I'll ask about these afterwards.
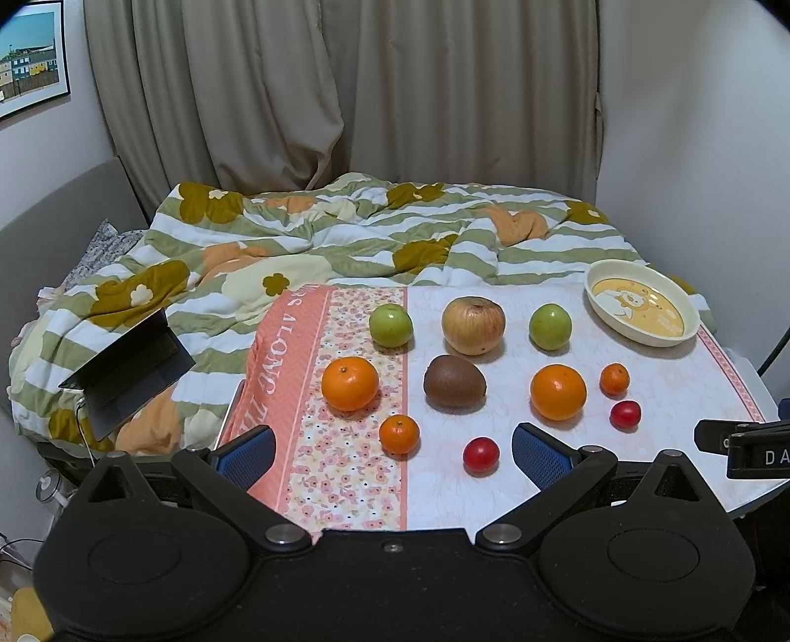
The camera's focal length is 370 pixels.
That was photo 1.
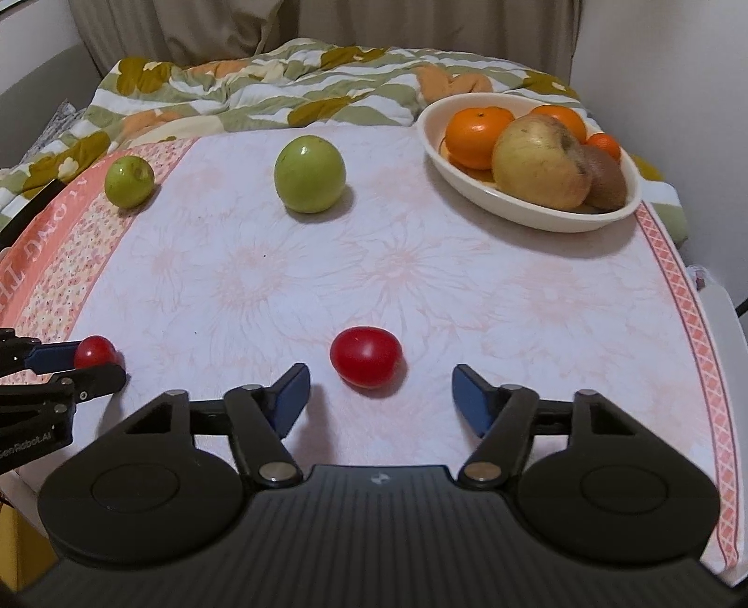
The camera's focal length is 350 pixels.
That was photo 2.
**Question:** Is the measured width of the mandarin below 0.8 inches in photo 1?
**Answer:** No

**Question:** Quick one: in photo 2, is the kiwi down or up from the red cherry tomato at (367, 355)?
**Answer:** up

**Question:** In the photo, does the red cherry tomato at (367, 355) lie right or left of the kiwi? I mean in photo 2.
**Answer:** left

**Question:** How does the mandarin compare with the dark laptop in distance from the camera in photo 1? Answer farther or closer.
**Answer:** closer

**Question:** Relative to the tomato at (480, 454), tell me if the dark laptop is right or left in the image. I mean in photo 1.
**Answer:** left

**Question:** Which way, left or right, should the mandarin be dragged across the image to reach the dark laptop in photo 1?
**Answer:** left

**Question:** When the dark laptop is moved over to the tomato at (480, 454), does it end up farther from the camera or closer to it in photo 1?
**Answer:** closer

